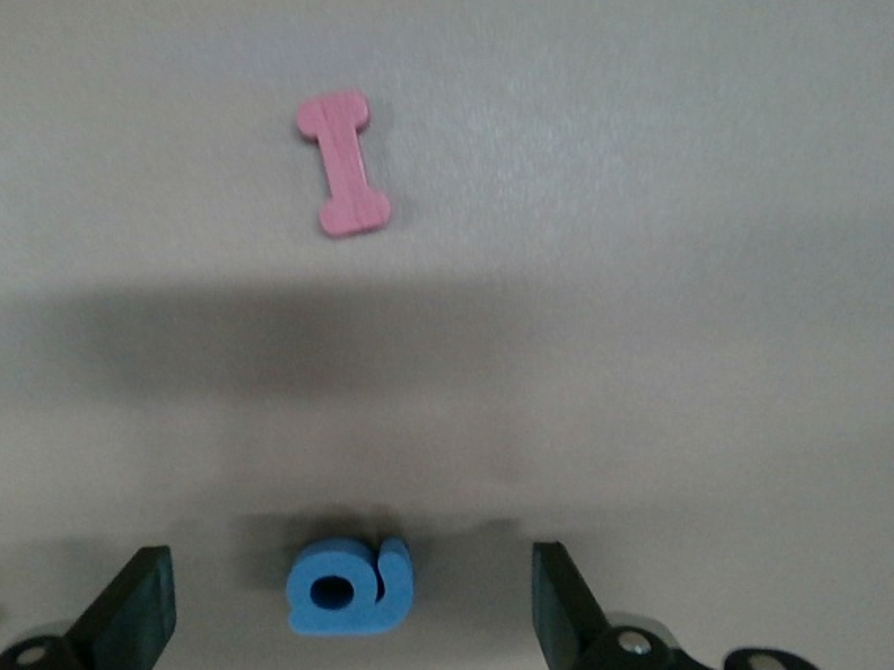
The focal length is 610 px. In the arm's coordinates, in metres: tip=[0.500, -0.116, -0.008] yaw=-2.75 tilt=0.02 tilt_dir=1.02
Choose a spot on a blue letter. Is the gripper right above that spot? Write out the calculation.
Blue letter: pixel (348, 585)
Spot straight below the gripper: (353, 554)
Offset right in the image ≈ -0.001 m
Offset up in the image ≈ -0.007 m
Image right, in the arm's axes = (cos(yaw), sin(yaw)) = (cos(-2.75), sin(-2.75)) = (-0.924, -0.382)
Image up, in the arm's axes = (-sin(yaw), cos(yaw)) = (0.382, -0.924)
Move = offset right × image right + offset up × image up = -0.001 × (-0.924, -0.382) + (-0.007) × (0.382, -0.924) = (-0.002, 0.007) m
Goal = tip + move = (0.500, -0.116) + (-0.002, 0.007) = (0.498, -0.109) m
Distance to move = √((-0.002)² + 0.007²) = 0.007 m
Lined up (within 0.02 m)? 0.007 < 0.02, so yes
